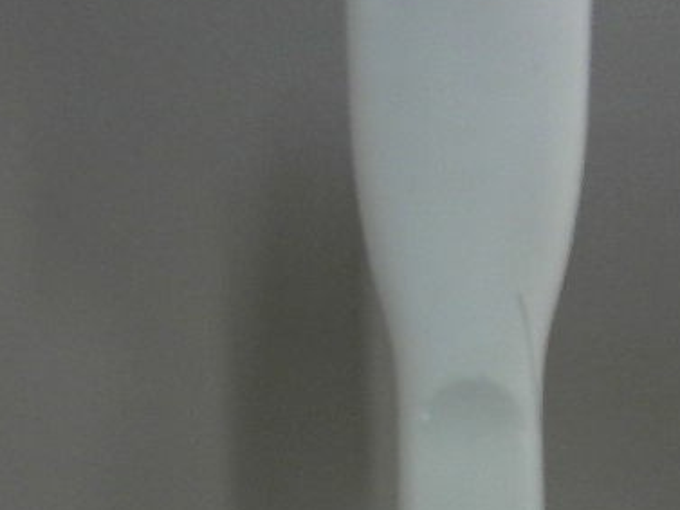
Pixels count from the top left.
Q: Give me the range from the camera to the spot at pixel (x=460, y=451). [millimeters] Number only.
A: 147
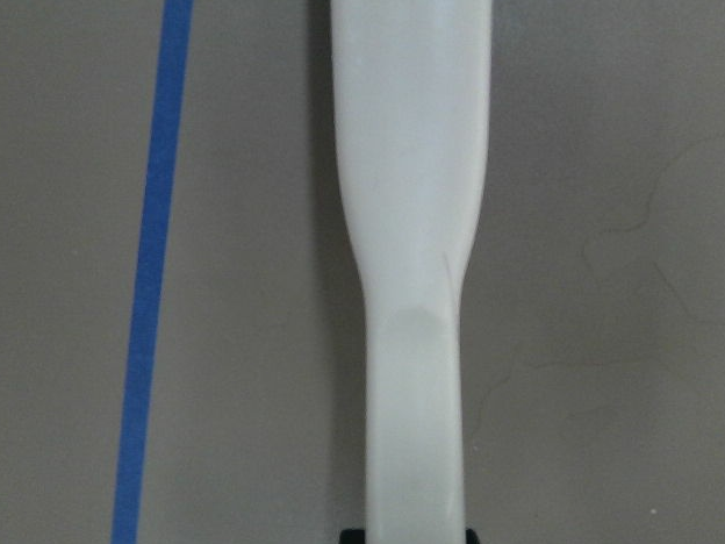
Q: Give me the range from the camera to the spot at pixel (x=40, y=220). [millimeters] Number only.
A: 197
